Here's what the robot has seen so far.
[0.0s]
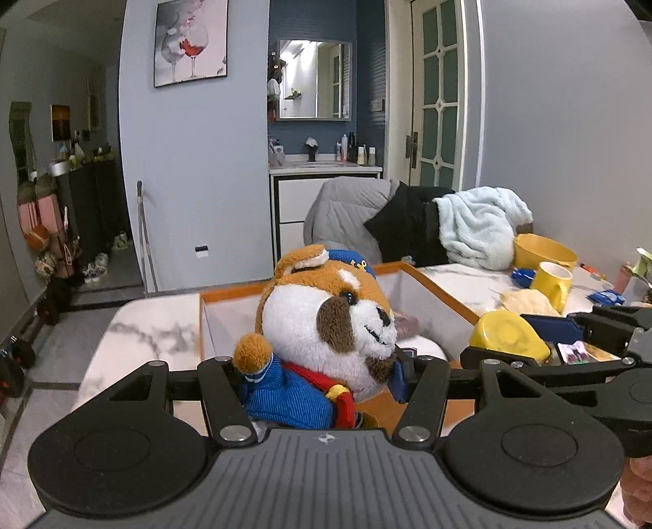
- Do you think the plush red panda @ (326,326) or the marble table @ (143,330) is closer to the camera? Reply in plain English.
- Pretty sure it's the plush red panda.
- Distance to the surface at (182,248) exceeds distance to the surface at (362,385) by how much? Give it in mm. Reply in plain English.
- I'd say 1678 millimeters.
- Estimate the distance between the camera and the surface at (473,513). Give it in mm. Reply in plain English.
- It's roughly 35 millimeters from the lens.
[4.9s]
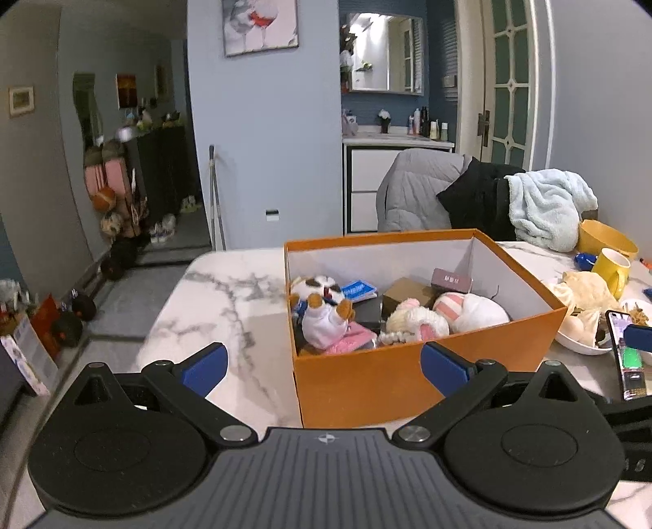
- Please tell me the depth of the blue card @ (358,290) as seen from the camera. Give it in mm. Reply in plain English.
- That's 419 millimeters.
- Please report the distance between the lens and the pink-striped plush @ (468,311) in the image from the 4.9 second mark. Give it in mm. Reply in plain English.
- I'd estimate 343 millimeters.
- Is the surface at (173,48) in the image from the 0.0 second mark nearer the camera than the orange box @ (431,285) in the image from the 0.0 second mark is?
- Nope
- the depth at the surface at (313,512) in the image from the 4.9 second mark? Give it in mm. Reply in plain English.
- 39 millimeters, roughly.
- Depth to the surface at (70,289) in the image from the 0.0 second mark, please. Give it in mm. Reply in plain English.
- About 1875 millimeters.
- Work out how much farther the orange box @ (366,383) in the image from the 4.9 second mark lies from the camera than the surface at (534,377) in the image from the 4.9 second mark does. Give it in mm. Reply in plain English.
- 171 millimeters more distance.
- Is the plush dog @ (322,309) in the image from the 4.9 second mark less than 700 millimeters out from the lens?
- Yep
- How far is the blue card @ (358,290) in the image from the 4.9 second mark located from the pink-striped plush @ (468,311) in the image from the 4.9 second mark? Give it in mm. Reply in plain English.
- 152 millimeters or so.
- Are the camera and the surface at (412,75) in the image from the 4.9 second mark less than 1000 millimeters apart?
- Nope
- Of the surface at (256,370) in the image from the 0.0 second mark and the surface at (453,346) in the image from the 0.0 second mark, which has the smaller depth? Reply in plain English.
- The surface at (256,370) in the image from the 0.0 second mark is in front.
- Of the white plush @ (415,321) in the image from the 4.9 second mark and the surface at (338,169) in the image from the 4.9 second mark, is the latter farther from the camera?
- Yep
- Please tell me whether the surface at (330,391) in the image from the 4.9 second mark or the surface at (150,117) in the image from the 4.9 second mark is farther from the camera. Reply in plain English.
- The surface at (150,117) in the image from the 4.9 second mark is the more distant one.
